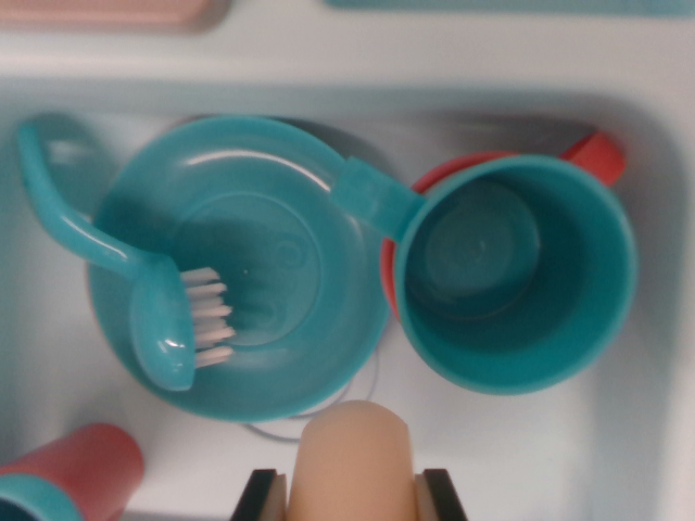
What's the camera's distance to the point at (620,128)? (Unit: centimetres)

It's 17.5 centimetres away.

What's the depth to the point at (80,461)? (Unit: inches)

8.0 inches from the camera.

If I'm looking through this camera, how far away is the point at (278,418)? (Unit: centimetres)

I'd say 21.6 centimetres.

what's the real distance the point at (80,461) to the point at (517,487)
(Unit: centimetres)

14.4 centimetres or so.

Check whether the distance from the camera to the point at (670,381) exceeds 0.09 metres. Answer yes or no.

Yes

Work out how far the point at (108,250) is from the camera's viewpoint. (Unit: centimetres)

Looks like 19.9 centimetres.

